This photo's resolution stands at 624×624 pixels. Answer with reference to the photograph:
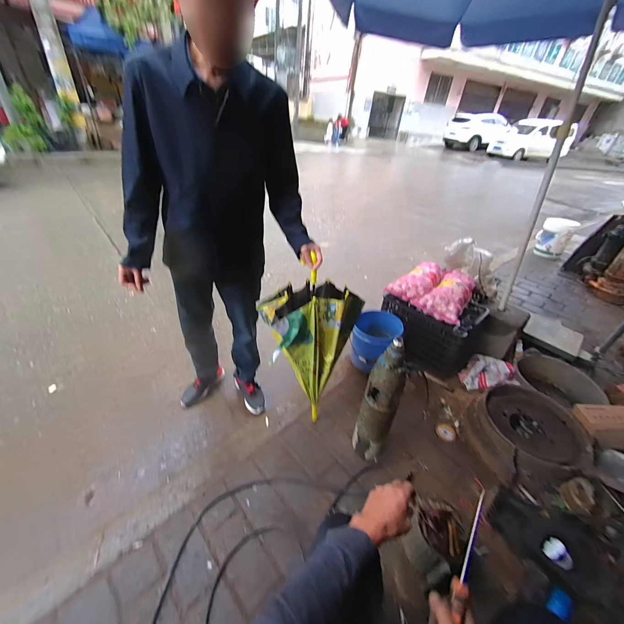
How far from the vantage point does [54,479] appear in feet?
4.21

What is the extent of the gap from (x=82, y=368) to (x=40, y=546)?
0.96 m

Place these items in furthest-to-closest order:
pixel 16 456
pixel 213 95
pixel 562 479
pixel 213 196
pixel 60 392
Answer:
pixel 60 392 > pixel 16 456 > pixel 562 479 > pixel 213 196 > pixel 213 95

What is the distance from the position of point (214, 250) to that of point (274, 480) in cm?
89.7

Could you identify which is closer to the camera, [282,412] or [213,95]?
[213,95]

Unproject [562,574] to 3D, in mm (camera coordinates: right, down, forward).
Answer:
(779, 817, 892)

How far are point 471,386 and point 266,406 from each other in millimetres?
1142

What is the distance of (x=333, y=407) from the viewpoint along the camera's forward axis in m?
1.47

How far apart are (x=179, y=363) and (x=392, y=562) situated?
59.72 inches

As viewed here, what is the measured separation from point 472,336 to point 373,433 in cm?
106.1

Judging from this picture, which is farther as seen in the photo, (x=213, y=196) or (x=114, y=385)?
(x=114, y=385)

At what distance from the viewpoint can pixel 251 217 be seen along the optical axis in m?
1.04

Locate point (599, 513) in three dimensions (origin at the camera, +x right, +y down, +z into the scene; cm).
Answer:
(97.6, 68.4, 97.5)

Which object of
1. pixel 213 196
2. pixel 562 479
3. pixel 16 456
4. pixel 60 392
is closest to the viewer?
pixel 213 196

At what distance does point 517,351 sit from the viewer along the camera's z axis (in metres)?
1.70

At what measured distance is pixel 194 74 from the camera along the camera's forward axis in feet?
2.45

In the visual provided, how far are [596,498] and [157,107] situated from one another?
6.127 feet

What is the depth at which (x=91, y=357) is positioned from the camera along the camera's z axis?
1848 millimetres

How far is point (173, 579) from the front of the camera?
2.860 feet

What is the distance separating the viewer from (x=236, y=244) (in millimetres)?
1020

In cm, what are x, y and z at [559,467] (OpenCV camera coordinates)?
(91.5, 57.4, 106.0)

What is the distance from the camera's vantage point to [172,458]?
4.479 feet

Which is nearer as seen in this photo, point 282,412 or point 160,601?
point 160,601
